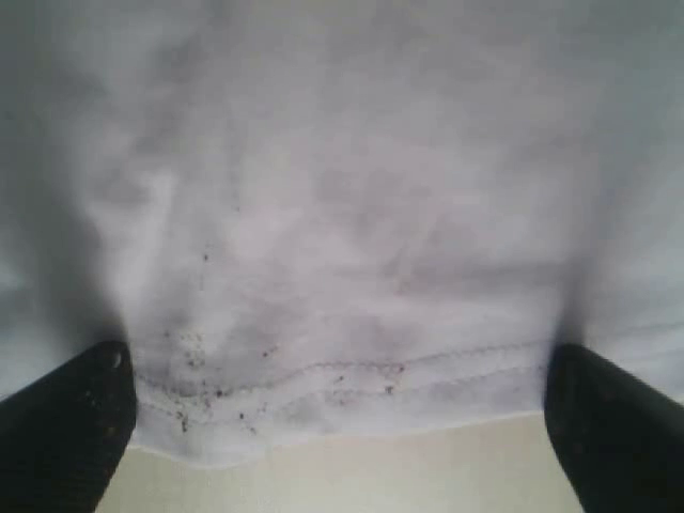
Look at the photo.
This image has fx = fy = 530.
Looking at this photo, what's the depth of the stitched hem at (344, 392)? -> The stitched hem at (344, 392) sits about 5 in away.
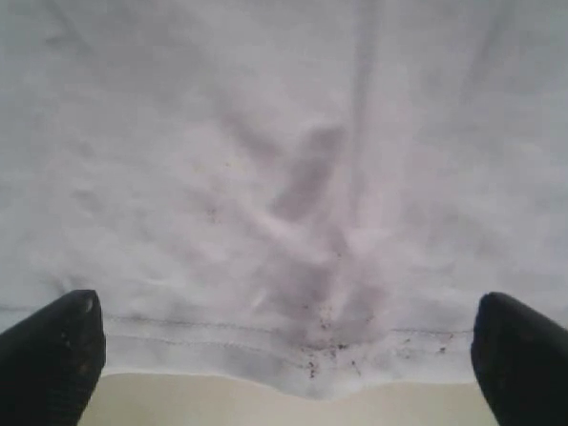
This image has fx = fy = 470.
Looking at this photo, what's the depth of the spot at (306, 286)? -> The spot at (306, 286) sits about 7 in away.
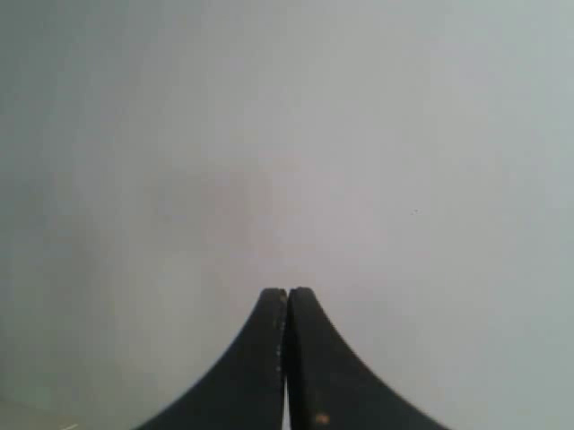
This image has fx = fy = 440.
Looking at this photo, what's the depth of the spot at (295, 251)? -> The spot at (295, 251) sits about 31 in away.
